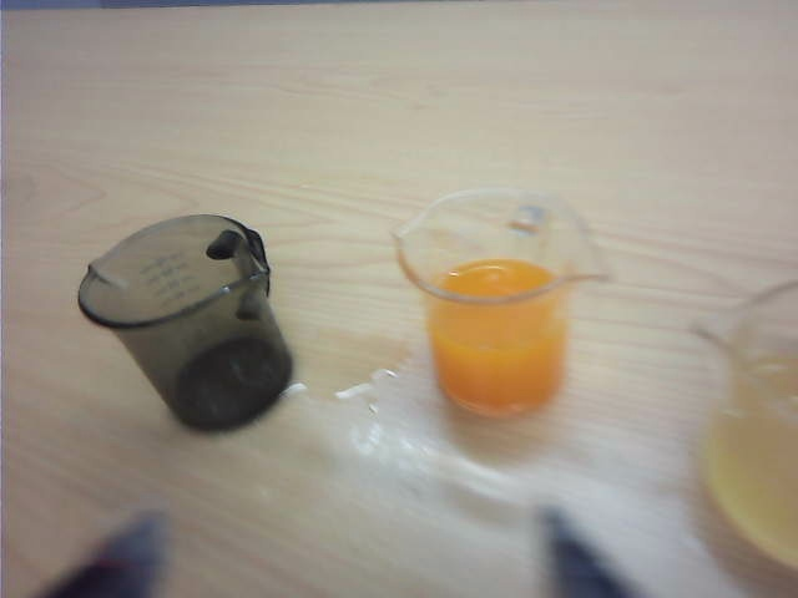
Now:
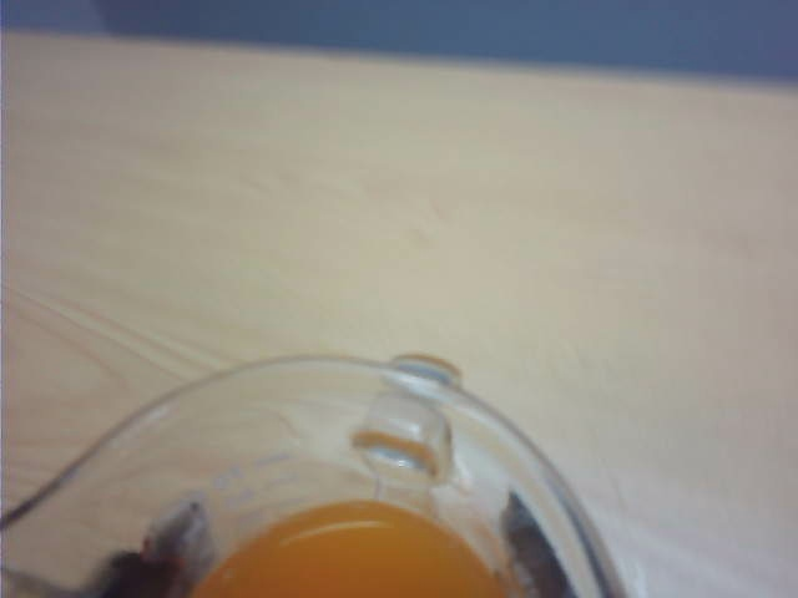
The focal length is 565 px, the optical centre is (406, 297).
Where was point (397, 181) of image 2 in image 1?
[391, 79]
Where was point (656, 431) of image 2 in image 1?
[591, 199]
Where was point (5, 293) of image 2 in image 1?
[87, 172]
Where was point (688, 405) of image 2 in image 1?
[615, 183]
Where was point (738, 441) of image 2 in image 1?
[650, 198]
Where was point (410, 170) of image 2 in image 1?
[402, 71]
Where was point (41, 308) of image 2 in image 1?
[119, 178]
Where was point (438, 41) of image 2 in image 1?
out of view
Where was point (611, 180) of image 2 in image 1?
[564, 63]
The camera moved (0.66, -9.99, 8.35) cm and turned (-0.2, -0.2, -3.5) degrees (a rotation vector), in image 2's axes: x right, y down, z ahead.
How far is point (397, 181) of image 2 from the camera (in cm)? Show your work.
Match in image 1: (391, 79)
Lens distortion: small
Without the rotation = (391, 79) rotated by (0.2, 0.2, 3.5) degrees = (406, 76)
Shift in y = 76 - 181 = -105 px
Pixels from centre = 76 - 297 = -221 px
Depth = (focal length × move down - pixels from centre × move ahead) / shift = (565 × (-9.99) - (-221) × 8.35) / (-105) = (-5644.35 - (-1845.35)) / (-105) = -3799 / (-105) = 36.2 cm
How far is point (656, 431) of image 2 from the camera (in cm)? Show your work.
Match in image 1: (591, 199)
Lens distortion: small
Without the rotation = (591, 199) rotated by (0.2, 0.2, 3.5) degrees = (599, 208)
Shift in y = 208 - 431 = -223 px
Pixels from centre = 208 - 297 = -89 px
Depth = (focal length × move down - pixels from centre × move ahead) / shift = (565 × (-9.99) - (-89) × 8.35) / (-223) = (-5644.35 - (-743.15)) / (-223) = -4901.2 / (-223) = 22.0 cm
